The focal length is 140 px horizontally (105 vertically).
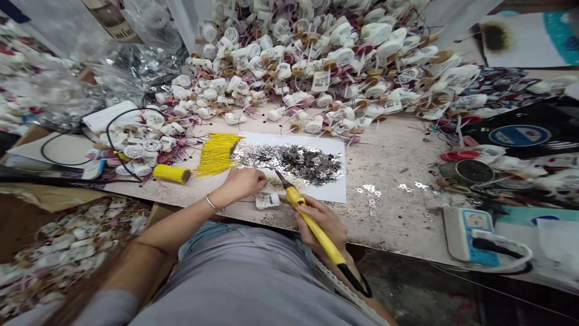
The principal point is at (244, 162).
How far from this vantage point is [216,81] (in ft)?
1.26

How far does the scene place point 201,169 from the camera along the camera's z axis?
37.8cm

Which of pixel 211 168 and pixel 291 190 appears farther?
pixel 211 168

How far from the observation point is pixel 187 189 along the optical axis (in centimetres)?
36.6

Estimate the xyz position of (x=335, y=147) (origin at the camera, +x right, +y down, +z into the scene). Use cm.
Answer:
(23.6, -5.2, 36.4)

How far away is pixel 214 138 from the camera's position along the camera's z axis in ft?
1.32

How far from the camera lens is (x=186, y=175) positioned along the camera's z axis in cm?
35.8

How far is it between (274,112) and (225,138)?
0.16 meters

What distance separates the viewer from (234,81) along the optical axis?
13.87 inches

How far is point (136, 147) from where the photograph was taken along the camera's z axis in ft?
1.09

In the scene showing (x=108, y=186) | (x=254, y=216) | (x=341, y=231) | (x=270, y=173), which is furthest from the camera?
(x=108, y=186)

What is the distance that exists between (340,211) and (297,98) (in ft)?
1.25

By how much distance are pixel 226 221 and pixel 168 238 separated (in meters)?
0.20

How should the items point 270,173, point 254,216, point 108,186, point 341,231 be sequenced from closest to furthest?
1. point 341,231
2. point 254,216
3. point 270,173
4. point 108,186

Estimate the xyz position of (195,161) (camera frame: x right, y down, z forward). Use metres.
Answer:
(-0.133, -0.001, 0.390)

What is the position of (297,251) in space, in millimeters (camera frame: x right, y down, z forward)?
(116, 255, 303)

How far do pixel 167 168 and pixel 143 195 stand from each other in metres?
0.13

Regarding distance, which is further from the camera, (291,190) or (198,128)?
(198,128)

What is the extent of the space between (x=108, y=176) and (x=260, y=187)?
1.393ft

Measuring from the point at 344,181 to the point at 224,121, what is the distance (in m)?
0.39

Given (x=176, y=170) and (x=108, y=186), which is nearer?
(x=176, y=170)

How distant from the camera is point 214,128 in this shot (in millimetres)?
425

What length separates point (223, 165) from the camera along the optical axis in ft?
1.22
